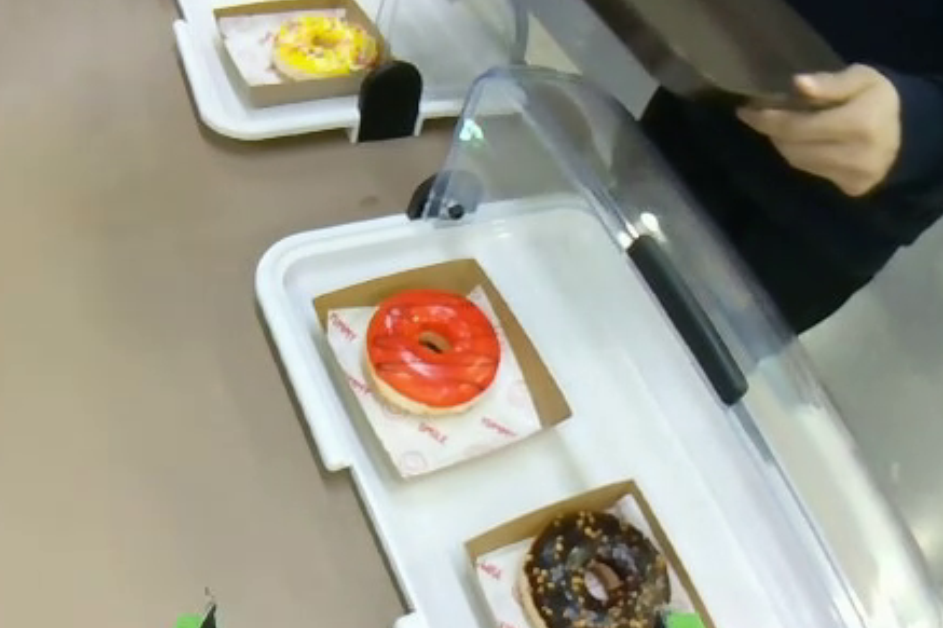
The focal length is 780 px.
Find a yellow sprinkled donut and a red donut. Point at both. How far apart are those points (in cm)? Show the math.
Yellow sprinkled donut: pixel (316, 46), depth ≈ 64.9 cm
Red donut: pixel (430, 342), depth ≈ 50.9 cm
Difference across the image ≈ 30.3 cm
Depth difference = 64.9 - 50.9 = 14.0 cm
Distance = √(difference across the image² + depth difference²) = √(30.3² + 14.0²) = 33.4 cm
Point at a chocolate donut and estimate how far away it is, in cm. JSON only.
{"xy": [594, 581], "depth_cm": 45.0}
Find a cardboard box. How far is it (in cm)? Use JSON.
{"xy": [281, 89], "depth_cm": 61.4}
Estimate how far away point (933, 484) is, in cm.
176.1
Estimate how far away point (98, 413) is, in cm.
47.4
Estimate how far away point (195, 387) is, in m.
0.497
